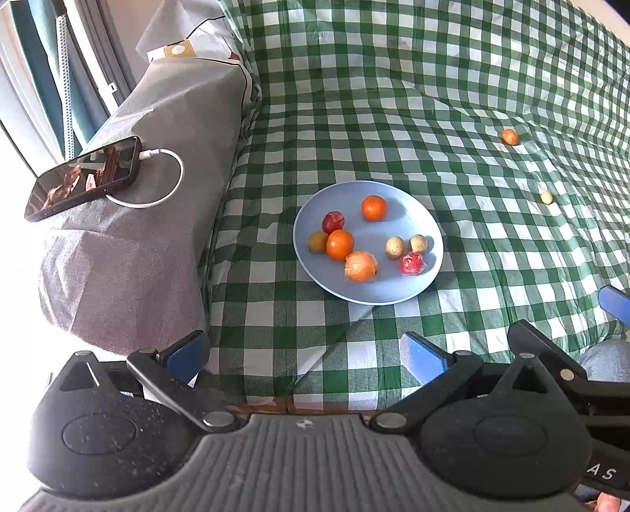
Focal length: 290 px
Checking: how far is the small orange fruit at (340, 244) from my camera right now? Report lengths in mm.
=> 351 millimeters
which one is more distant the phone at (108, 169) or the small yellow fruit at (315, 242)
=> The small yellow fruit
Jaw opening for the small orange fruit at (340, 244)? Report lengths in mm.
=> 33 millimeters
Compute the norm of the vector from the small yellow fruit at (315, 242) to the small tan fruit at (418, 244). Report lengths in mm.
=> 135 millimeters
